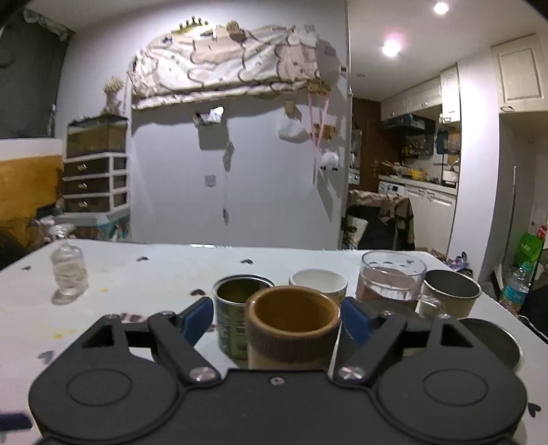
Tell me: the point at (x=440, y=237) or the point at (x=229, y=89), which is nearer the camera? The point at (x=229, y=89).
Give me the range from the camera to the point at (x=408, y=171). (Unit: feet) 8.3 feet.
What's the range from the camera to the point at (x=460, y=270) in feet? 4.7 feet.
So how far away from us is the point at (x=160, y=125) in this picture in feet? 3.5 feet.
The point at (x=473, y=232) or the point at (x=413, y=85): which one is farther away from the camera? The point at (x=413, y=85).
